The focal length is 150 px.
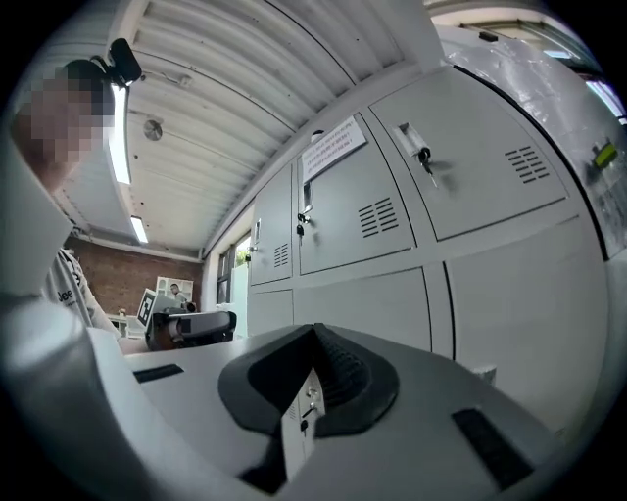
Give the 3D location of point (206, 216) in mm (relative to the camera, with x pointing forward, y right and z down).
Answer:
(2499, -2127, -695)

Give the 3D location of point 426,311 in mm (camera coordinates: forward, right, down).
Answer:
(164, 151, 80)

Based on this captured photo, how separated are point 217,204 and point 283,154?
1657 millimetres

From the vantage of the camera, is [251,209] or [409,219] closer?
[409,219]

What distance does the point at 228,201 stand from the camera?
2205 millimetres

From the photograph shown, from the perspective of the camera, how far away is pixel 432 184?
0.19m

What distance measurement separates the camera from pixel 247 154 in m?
1.46

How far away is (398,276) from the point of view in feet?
0.67

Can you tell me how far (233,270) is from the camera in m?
2.92

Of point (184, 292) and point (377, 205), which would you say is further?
point (184, 292)

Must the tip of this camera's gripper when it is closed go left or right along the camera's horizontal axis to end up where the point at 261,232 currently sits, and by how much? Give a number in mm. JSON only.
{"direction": "left", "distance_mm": 200}

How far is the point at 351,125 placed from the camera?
0.34m

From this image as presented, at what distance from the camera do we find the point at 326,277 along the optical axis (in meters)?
0.29

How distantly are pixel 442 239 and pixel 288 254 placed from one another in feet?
1.11

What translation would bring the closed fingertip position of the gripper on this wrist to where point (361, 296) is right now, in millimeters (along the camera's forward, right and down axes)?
(129, 84, 22)

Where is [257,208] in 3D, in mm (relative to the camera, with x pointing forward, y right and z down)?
(646, -265, -199)

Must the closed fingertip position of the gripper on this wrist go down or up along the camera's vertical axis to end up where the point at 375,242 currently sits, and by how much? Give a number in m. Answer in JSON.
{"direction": "up", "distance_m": 0.070}

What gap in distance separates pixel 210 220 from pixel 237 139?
199.5 centimetres

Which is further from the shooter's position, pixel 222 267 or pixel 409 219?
pixel 222 267

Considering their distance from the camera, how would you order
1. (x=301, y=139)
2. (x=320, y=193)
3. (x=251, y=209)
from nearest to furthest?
1. (x=320, y=193)
2. (x=301, y=139)
3. (x=251, y=209)

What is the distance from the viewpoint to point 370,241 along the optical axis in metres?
0.25

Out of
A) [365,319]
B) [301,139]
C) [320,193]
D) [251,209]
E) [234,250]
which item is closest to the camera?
[365,319]

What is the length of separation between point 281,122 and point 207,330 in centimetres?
172.0

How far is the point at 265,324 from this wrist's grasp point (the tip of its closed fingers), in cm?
36.5

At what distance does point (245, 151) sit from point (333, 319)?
191.5cm

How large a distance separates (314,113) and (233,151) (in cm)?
98.1

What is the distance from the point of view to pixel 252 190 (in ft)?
5.83
